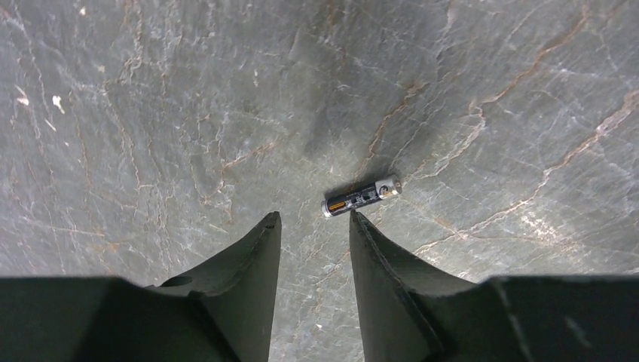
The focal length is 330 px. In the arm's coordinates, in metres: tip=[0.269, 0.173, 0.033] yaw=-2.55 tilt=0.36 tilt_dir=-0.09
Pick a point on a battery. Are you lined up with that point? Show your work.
Battery: at (384, 188)
Where the gripper would land: (328, 185)
Error right in the image ~ 0.028 m
Error up in the image ~ 0.011 m
Image right, in the arm's axes = (cos(yaw), sin(yaw)) = (cos(-2.55), sin(-2.55)) = (-0.830, -0.558)
Image up, in the arm's axes = (-sin(yaw), cos(yaw)) = (0.558, -0.830)
Move = error right * image right + error up * image up = 0.028 * (-0.830, -0.558) + 0.011 * (0.558, -0.830) = (-0.017, -0.025) m
Target = tip + move = (0.269, 0.173) + (-0.017, -0.025) = (0.252, 0.148) m
Length of the move = sqrt((-0.017)**2 + (-0.025)**2) = 0.030 m
Lined up (within 0.02 m)? 0.030 >= 0.02, so no
